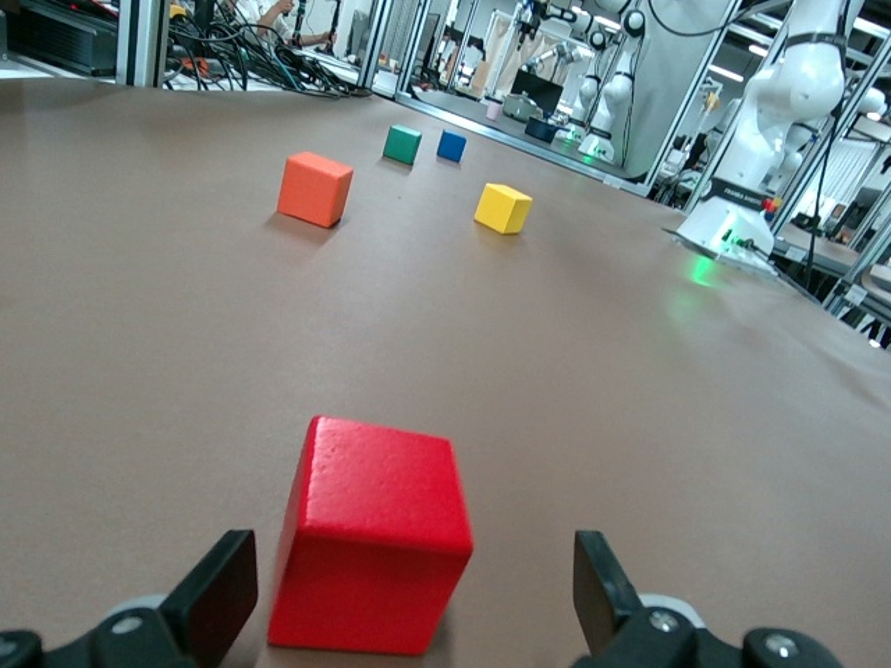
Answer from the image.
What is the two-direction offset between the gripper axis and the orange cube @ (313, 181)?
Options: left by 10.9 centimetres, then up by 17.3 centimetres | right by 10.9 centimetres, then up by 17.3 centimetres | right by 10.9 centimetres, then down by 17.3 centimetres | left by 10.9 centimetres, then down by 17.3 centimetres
left by 10.9 centimetres, then up by 17.3 centimetres
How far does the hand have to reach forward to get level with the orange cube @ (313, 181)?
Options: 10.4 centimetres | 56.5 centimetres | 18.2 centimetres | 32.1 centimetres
32.1 centimetres
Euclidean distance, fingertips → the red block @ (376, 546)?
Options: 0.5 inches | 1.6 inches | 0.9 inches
0.9 inches
